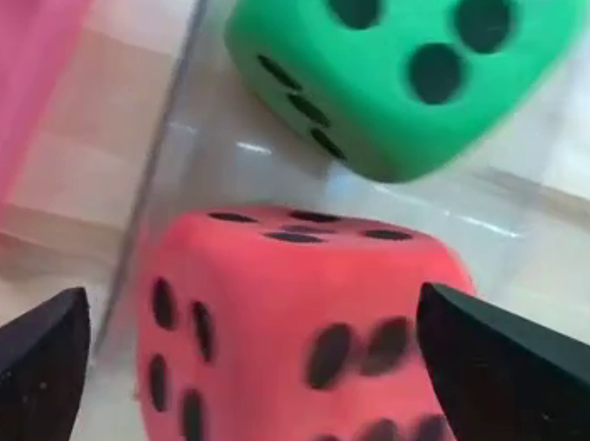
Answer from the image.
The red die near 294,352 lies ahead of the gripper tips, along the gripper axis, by 19 mm.
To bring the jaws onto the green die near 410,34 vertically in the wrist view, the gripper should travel 51 mm up.
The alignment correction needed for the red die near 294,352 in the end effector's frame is 9 mm to the right and 21 mm down.
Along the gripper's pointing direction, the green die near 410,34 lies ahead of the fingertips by 59 mm.
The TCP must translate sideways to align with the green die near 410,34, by 42 mm to the right.
